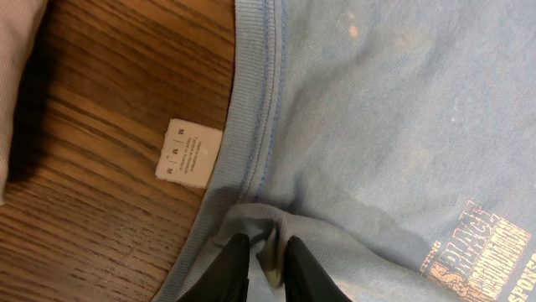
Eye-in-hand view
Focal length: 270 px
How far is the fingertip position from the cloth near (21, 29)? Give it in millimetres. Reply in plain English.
Approximately 105 millimetres.

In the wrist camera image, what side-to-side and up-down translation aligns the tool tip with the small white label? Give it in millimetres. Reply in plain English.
32 millimetres left and 24 millimetres up.

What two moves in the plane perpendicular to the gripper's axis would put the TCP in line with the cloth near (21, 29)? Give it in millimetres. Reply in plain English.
Move 76 millimetres left and 69 millimetres up.

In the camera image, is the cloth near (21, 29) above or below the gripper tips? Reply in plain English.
In the camera image, the cloth near (21, 29) is above the gripper tips.

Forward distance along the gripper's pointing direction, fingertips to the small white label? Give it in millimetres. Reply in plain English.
The small white label is 37 millimetres ahead.

